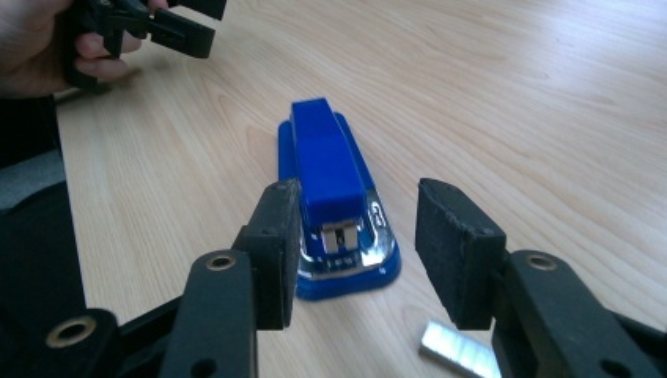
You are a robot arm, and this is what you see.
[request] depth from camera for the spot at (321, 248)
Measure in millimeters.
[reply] 162 millimeters
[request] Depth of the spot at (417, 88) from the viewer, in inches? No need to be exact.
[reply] 11 inches
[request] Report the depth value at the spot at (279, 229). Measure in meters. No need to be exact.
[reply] 0.07 meters
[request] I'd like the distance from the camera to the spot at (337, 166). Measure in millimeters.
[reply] 145 millimeters
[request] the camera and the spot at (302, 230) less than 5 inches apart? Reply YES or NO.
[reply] NO
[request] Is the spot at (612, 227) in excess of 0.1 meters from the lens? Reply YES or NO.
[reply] YES
